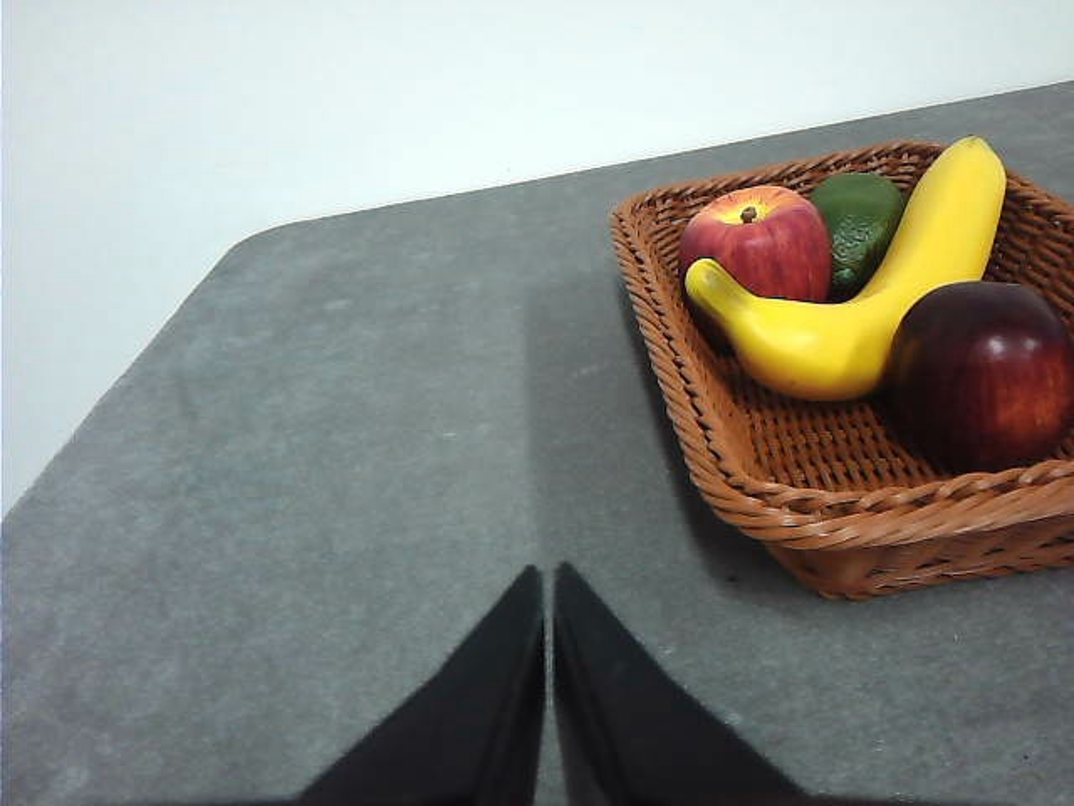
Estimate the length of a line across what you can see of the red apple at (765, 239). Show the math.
Real span ≈ 6.4 cm
Edge pixels: (685, 231), (830, 247)
Apparent span = sqrt((830 - 685)^2 + (247 - 231)^2) = 146 px
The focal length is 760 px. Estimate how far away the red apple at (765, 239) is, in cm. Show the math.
Depth = focal length * real span / apparent span = 760 * 6.4 / 146 = 33.3 cm
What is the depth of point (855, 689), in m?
0.226
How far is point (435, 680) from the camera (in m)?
0.087
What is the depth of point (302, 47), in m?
0.633
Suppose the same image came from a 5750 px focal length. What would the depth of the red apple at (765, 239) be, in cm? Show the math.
Depth = focal length * real span / apparent span = 5750 * 6.4 / 146 = 252.1 cm
